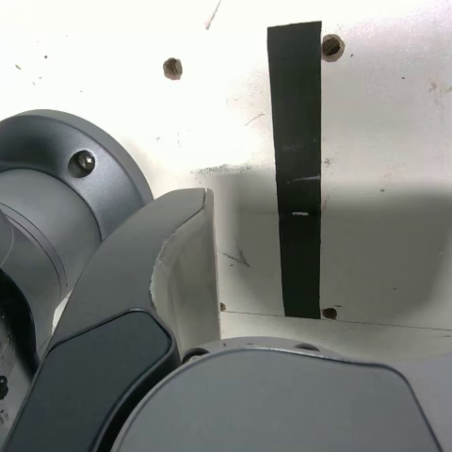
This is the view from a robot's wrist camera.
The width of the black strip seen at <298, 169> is 0.02 metres.
